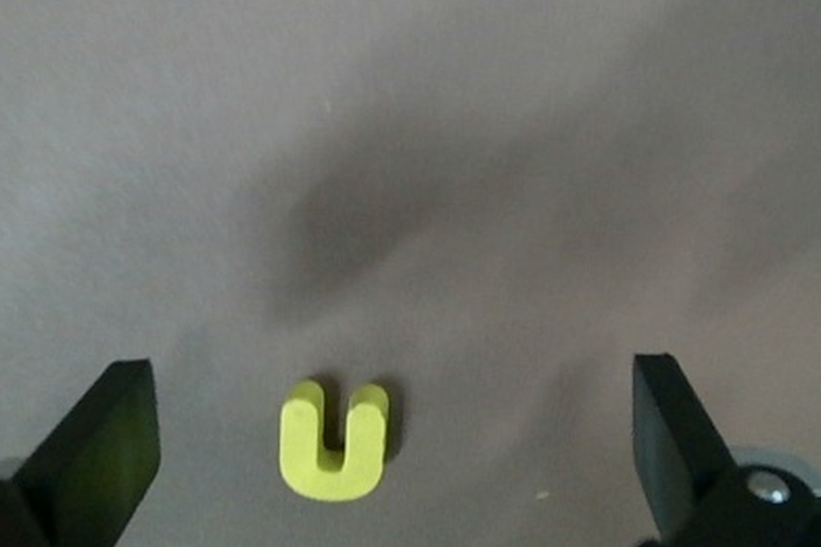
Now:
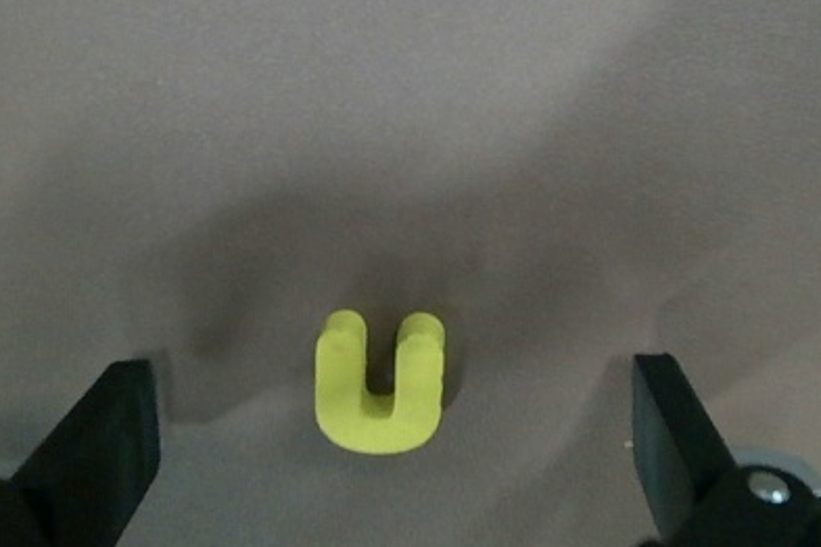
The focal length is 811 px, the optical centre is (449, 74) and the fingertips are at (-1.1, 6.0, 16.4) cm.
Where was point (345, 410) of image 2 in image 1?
[304, 464]
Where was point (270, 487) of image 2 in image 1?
[240, 529]
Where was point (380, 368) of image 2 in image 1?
[334, 429]
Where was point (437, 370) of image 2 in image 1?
[380, 431]
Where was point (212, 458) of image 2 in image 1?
[191, 497]
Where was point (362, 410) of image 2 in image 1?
[318, 464]
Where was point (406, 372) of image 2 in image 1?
[355, 433]
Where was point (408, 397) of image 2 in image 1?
[357, 453]
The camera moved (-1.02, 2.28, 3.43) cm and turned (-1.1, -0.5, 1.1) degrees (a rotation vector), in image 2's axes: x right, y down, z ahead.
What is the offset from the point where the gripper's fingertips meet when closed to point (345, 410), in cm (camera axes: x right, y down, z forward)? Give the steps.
Match in image 1: (304, 464)
Lens distortion: small
Corrected for the turn = (304, 464) rotated by (1.1, 0.5, -1.1) degrees = (320, 447)
Disparity in y = 447 - 410 = 37 px
Pixels from centre = 447 - 74 = 373 px
Depth = (focal length * move down - pixels from centre * move ahead) / disparity = (811 * 2.28 - 373 * 3.43) / 37 = (1849.08 - 1279.39) / 37 = 569.69 / 37 = 15.4 cm
Right of the camera = (x - centre x) * depth / focal length = (345 - 449) * 15.4 / 811 = -2.0 cm
Down from the camera = (y - centre y) * depth / focal length = (410 - 74) * 15.4 / 811 = 6.4 cm
Offset = (right, down, depth) - fingertips = (-2.0, 6.4, 15.4) - (-1.1, 6.0, 16.4) = (-0.9, 0.4, -1.0) cm
Between the fingers? yes
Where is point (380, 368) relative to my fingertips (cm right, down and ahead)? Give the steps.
Match in image 1: (334, 429)
Lens distortion: small
Corrected for the turn = (334, 429) rotated by (1.1, 0.5, -1.1) degrees = (349, 412)
Disparity in y = 412 - 368 = 44 px
Pixels from centre = 412 - 74 = 338 px
Depth = (focal length * move down - pixels from centre * move ahead) / disparity = (811 * 2.28 - 338 * 3.43) / 44 = (1849.08 - 1159.34) / 44 = 689.74 / 44 = 15.7 cm
Right of the camera = (x - centre x) * depth / focal length = (380 - 449) * 15.7 / 811 = -1.3 cm
Down from the camera = (y - centre y) * depth / focal length = (368 - 74) * 15.7 / 811 = 5.7 cm
Offset = (right, down, depth) - fingertips = (-1.3, 5.7, 15.7) - (-1.1, 6.0, 16.4) = (-0.2, -0.3, -0.7) cm
Between the fingers? yes
